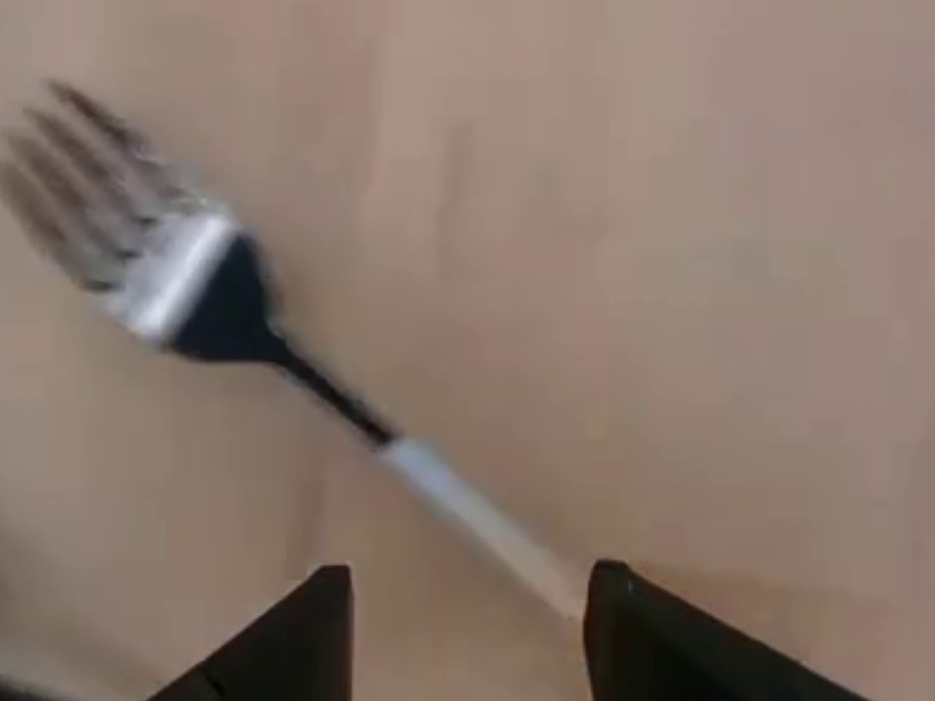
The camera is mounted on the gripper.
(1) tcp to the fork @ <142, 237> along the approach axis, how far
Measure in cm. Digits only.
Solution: 3.5
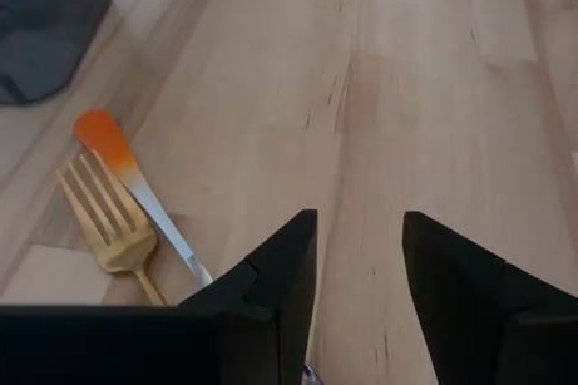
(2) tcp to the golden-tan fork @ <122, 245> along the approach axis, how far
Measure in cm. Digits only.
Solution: 6.5
